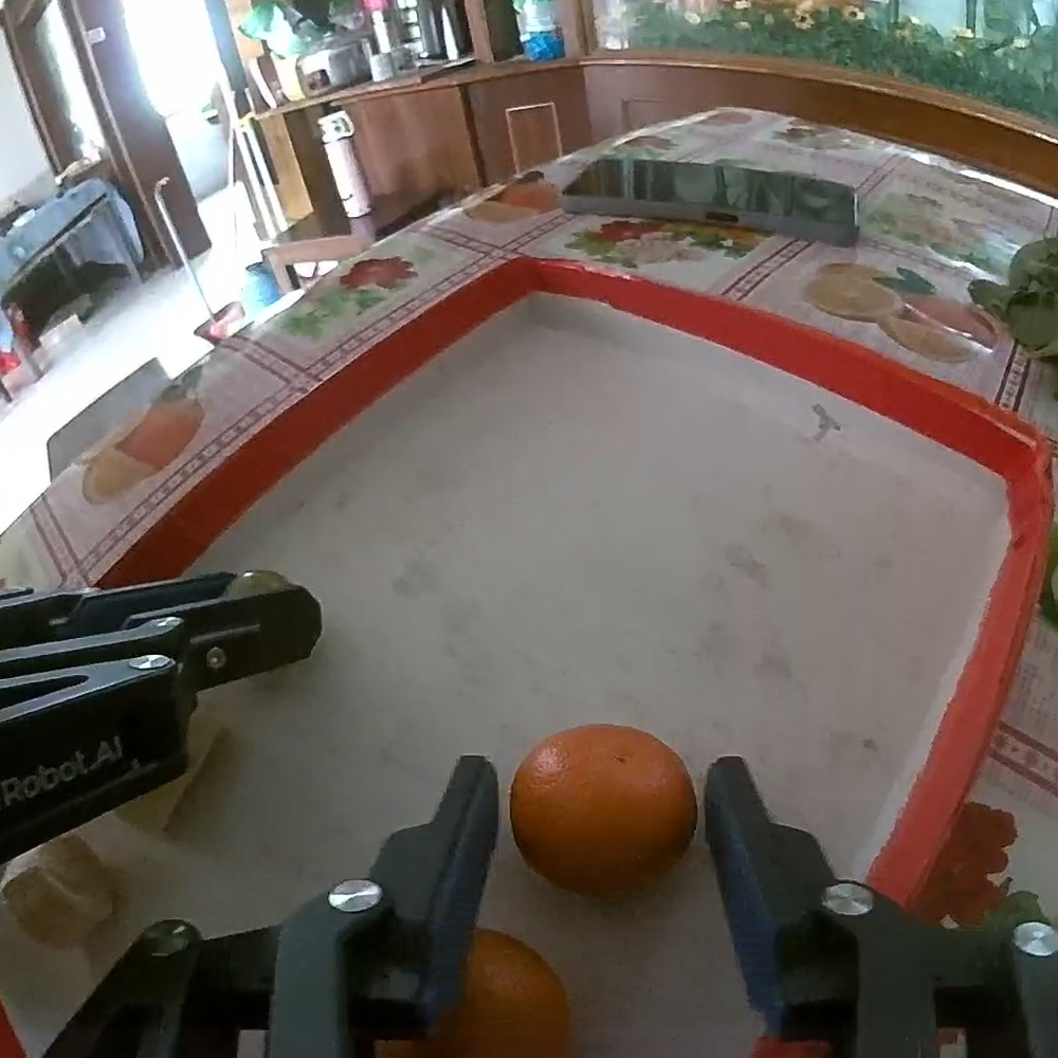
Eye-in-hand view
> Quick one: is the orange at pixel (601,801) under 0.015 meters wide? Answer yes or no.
no
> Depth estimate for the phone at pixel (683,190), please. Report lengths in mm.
Maybe 303 millimeters.
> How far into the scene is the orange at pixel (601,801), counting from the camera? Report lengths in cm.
It's roughly 10.4 centimeters from the lens.
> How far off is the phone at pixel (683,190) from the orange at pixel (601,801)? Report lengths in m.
Looks like 0.331 meters.
